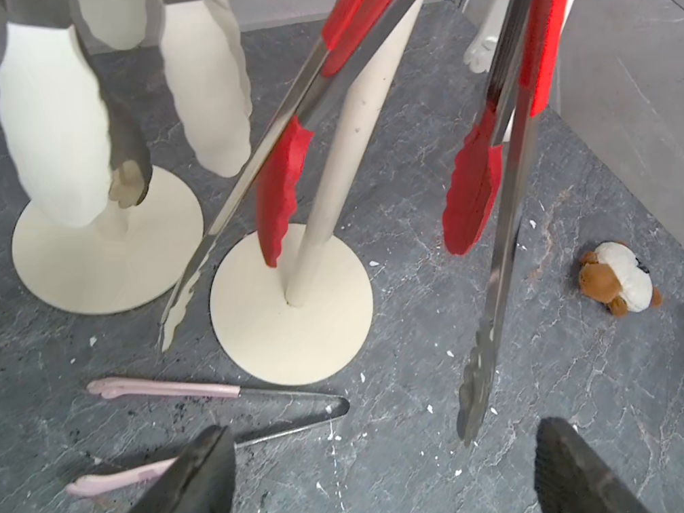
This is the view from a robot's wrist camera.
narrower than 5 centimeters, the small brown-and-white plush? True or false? False.
